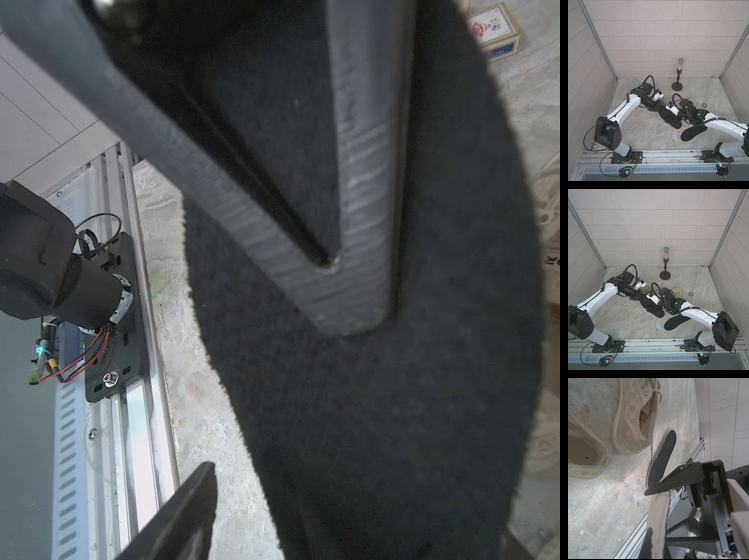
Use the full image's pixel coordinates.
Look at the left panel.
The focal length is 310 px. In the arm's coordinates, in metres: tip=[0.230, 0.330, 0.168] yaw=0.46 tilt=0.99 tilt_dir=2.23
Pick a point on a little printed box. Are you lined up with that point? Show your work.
Little printed box: at (495, 32)
Where the gripper would land if lowered straight down: (386, 478)
Gap right in the picture: about 0.156 m
Gap up in the picture: about 0.395 m
Picture right, in the arm's axes = (cos(yaw), sin(yaw)) = (cos(0.46), sin(0.46)) = (0.896, 0.444)
Picture up, in the arm's axes = (-sin(yaw), cos(yaw)) = (-0.444, 0.896)
Move = gap right * picture right + gap up * picture up = 0.156 * (0.896, 0.444) + 0.395 * (-0.444, 0.896) = (-0.036, 0.423) m
Target = tip + move = (0.230, 0.330) + (-0.036, 0.423) = (0.194, 0.753) m
Distance to move = sqrt((-0.036)^2 + 0.423^2) = 0.425 m
Lined up (within 0.02 m)? 0.425 >= 0.02, so no
